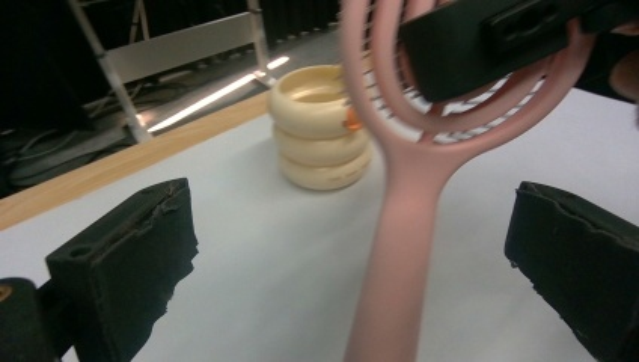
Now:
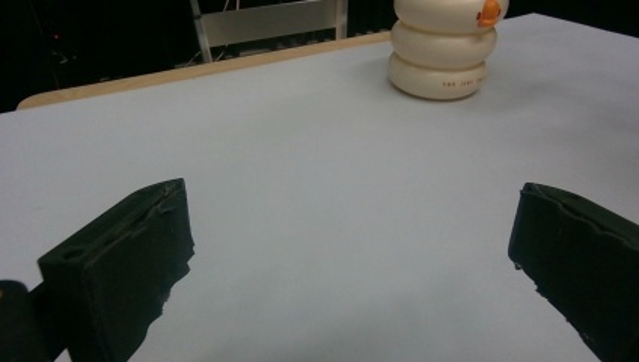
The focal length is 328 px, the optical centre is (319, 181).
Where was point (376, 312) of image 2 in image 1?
out of view
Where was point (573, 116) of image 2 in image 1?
[452, 188]
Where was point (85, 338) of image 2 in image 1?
on the gripper
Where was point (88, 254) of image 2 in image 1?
on the gripper
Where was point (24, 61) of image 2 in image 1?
out of view
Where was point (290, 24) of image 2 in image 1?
[205, 46]
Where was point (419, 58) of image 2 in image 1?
[302, 158]
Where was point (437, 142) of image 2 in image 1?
[329, 252]
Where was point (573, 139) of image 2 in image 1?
[451, 221]
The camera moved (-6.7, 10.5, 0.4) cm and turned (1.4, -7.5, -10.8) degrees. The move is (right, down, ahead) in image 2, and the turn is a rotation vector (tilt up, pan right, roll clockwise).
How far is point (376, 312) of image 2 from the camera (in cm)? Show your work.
In image 1: out of view, so can't triangulate
Depth by eye ≈ 16.5 cm
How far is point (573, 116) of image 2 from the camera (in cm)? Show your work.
In image 1: (452, 188)
Lens distortion: small
With the camera's turn undone = (452, 188) rotated by (-1.4, 7.5, 10.8) degrees = (500, 227)
Parallax in y = 227 − 116 = 111 px
Pixels from centre = 227 − 181 = 46 px
Depth = (focal length × move down − pixels from centre × move ahead) ÷ parallax = (328 × 10.5 − 46 × 0.4) ÷ 111 = (3444 − 18.4) ÷ 111 = 3425.6 ÷ 111 = 30.9 cm
